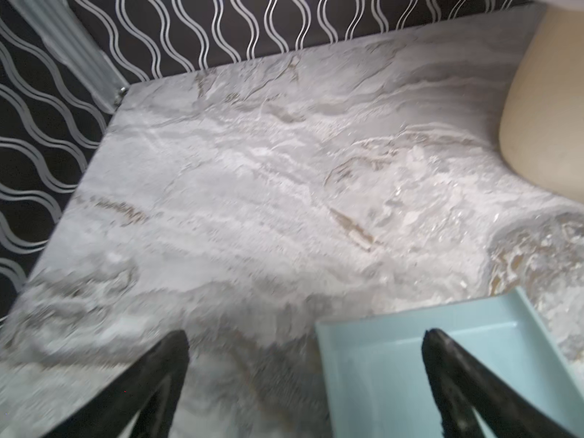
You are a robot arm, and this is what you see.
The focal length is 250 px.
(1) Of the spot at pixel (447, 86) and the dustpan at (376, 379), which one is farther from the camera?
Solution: spot at pixel (447, 86)
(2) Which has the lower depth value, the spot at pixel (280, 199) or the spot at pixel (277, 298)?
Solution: spot at pixel (277, 298)
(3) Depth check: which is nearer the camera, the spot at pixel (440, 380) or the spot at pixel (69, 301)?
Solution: spot at pixel (440, 380)
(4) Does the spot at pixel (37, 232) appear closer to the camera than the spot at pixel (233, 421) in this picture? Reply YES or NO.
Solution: NO
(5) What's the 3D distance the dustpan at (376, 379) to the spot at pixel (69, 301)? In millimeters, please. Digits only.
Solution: 245
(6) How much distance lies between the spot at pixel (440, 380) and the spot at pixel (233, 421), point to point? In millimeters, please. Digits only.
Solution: 126
